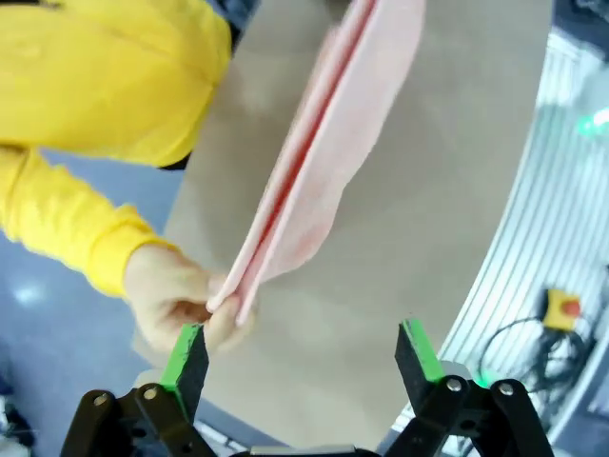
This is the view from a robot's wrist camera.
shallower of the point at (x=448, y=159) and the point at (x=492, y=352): The point at (x=448, y=159).
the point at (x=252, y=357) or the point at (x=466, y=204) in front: The point at (x=466, y=204).
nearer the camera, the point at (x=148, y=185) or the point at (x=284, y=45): The point at (x=284, y=45).
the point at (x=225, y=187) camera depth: 65.5 cm.
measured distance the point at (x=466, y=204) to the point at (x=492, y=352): 37.7 cm.
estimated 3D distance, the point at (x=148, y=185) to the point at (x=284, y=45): 133.9 cm.
